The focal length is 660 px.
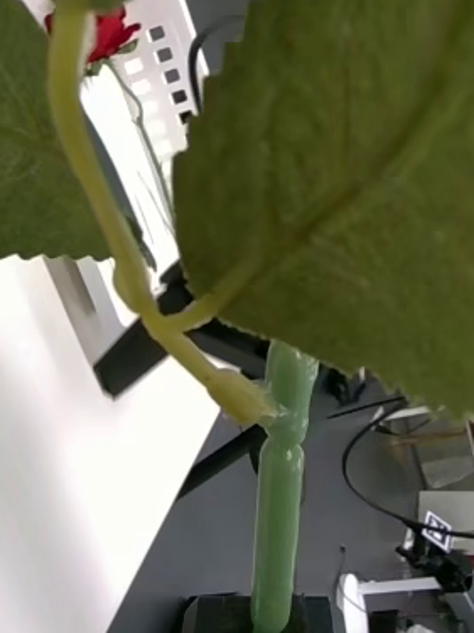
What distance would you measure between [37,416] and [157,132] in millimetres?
399

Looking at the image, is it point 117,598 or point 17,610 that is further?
point 117,598

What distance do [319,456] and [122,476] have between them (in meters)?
3.219

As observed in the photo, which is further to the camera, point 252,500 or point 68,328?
point 252,500

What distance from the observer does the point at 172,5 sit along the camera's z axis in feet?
2.424

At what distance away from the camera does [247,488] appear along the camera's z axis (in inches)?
108.31

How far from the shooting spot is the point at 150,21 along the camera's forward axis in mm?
749

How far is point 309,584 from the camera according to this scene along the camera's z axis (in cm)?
318.8

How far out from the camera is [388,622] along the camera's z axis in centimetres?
399.1

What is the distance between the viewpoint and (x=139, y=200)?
0.757 m

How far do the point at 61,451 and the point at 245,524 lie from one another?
2224 mm

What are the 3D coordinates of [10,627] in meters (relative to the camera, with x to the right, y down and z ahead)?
(-0.156, 0.214, 0.472)

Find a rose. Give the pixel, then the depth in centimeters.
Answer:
(107,31), 64.3 centimeters

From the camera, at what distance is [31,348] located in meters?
0.551

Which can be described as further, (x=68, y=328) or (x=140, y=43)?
(x=140, y=43)

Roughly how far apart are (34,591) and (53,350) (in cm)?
19.0

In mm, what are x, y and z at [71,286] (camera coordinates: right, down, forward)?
(-153, -29, 621)

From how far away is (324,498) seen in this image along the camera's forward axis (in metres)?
3.670
